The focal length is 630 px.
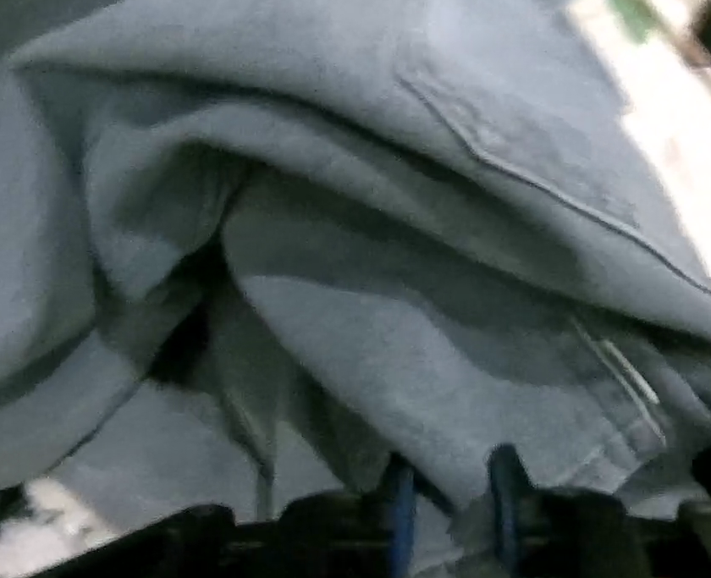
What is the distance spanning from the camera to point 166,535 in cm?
8.6

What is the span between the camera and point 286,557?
0.079 m

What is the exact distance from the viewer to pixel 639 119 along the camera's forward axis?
14.37 inches

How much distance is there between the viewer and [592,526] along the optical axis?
83 millimetres

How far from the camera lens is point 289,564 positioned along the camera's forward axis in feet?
0.252

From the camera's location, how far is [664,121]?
0.365 m

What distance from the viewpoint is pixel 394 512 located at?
3.87 inches

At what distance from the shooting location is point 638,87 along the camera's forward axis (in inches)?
14.88
